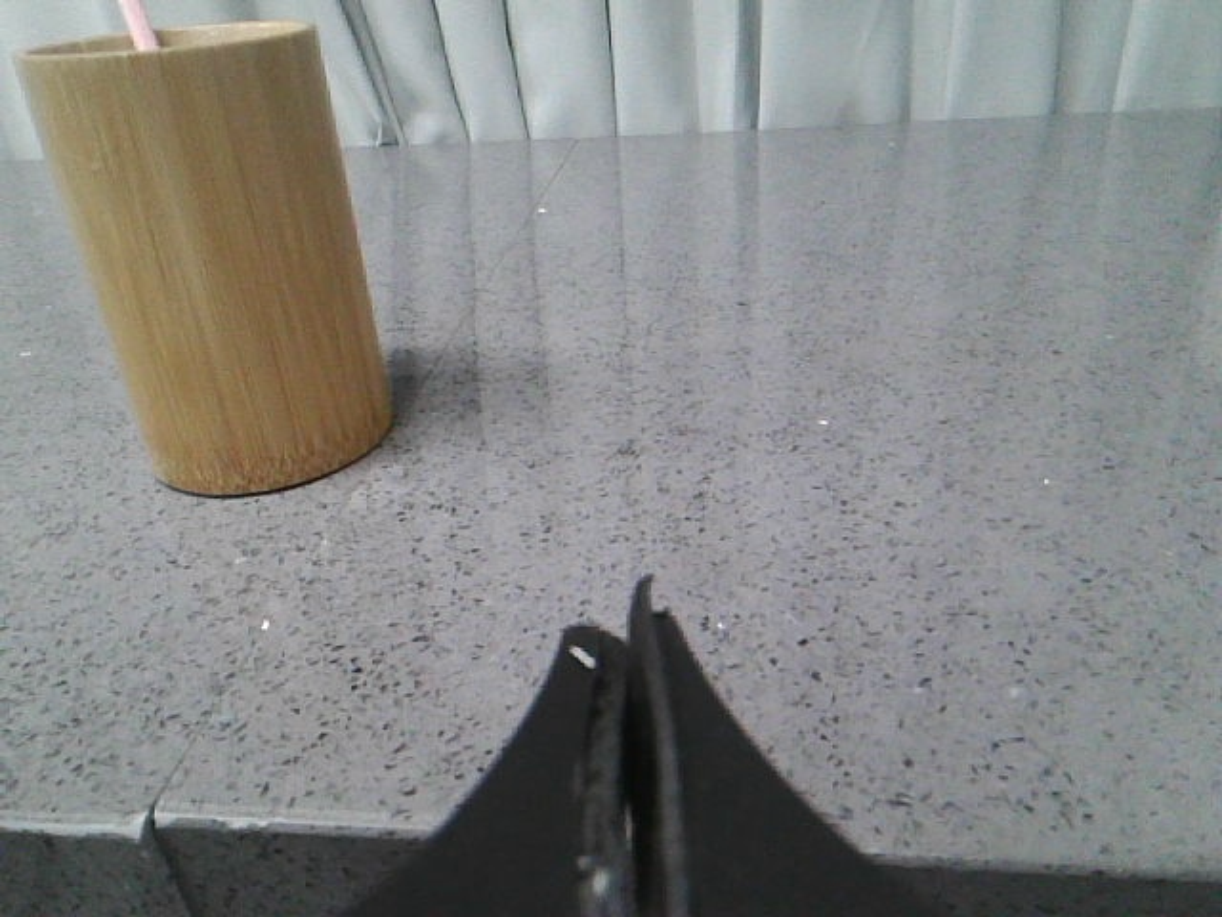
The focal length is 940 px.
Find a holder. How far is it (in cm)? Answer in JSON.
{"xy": [207, 255], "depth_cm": 26.2}
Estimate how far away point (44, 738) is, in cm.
21.1
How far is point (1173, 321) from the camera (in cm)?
36.6
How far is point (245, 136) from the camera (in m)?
0.25
